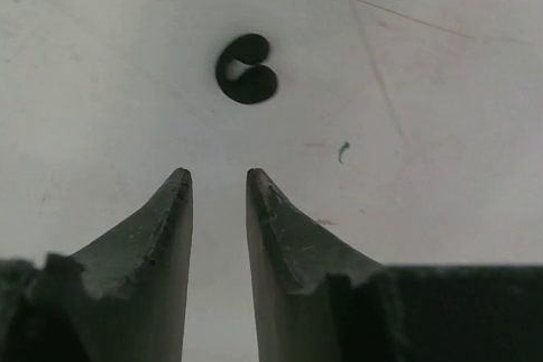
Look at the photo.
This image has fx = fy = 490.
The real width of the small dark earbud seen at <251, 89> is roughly 1.9 cm.
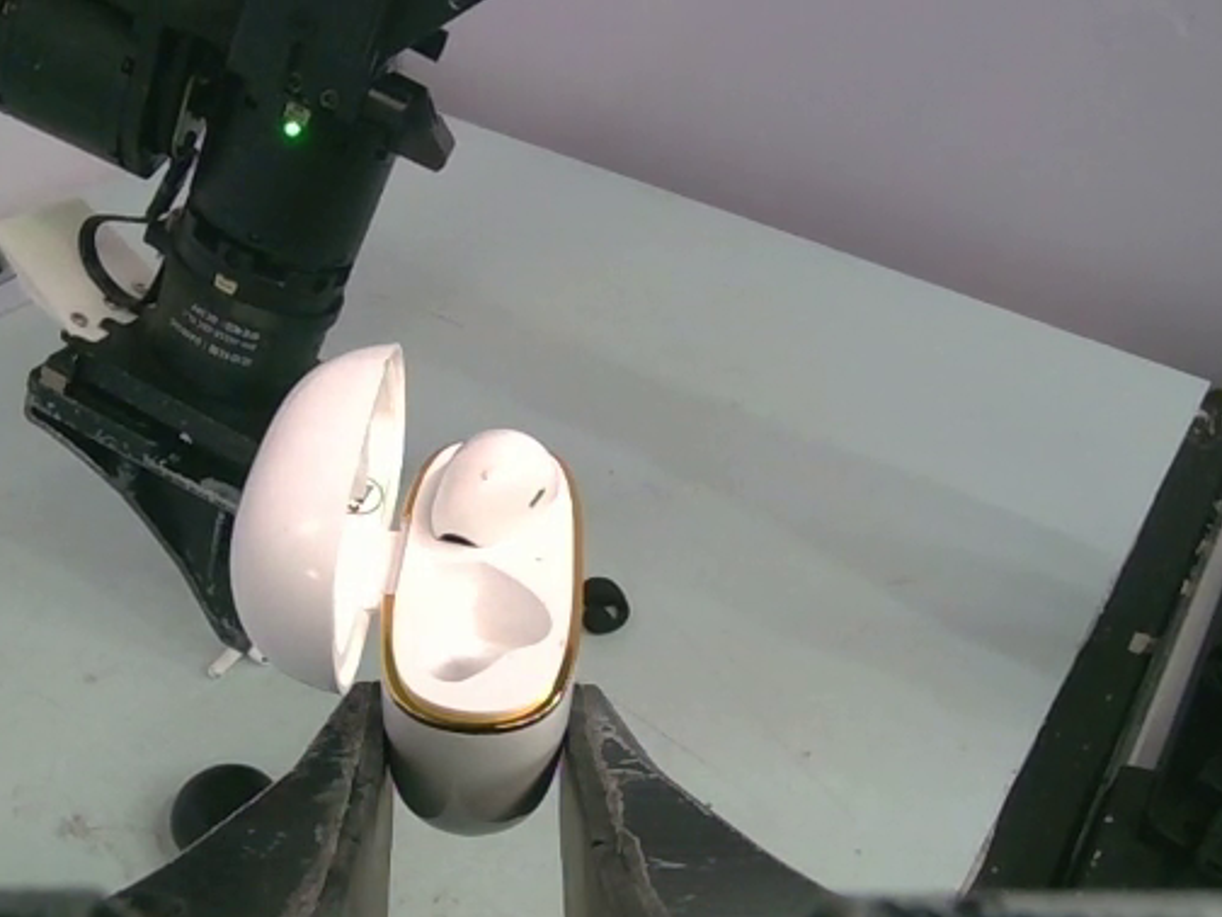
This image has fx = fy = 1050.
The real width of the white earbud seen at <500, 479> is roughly 1.2 cm.
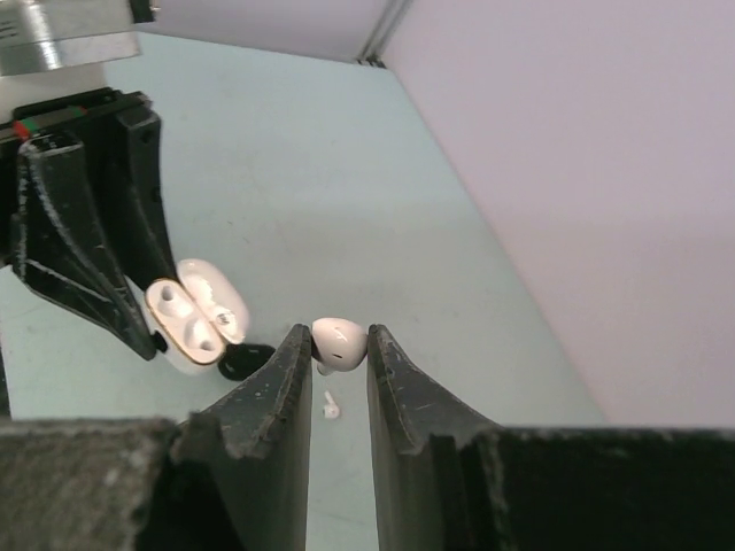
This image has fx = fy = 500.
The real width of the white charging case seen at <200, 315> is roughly 4.2 cm.
